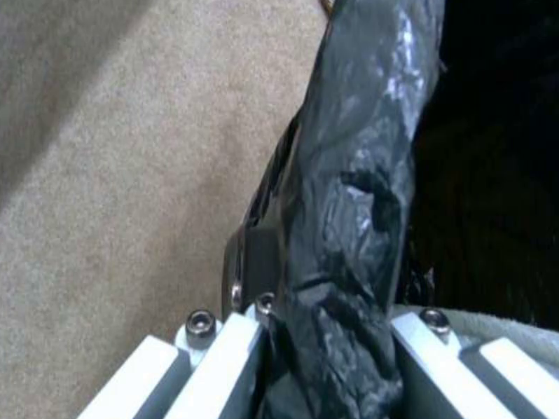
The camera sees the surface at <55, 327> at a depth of 38.2cm.
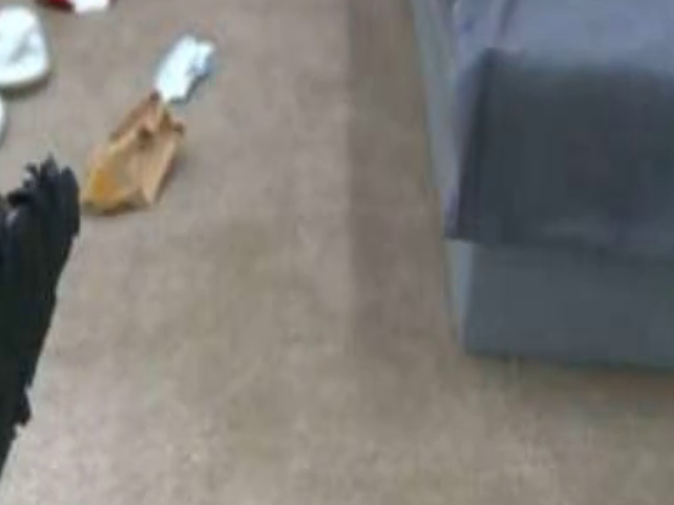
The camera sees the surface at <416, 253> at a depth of 110.4cm.
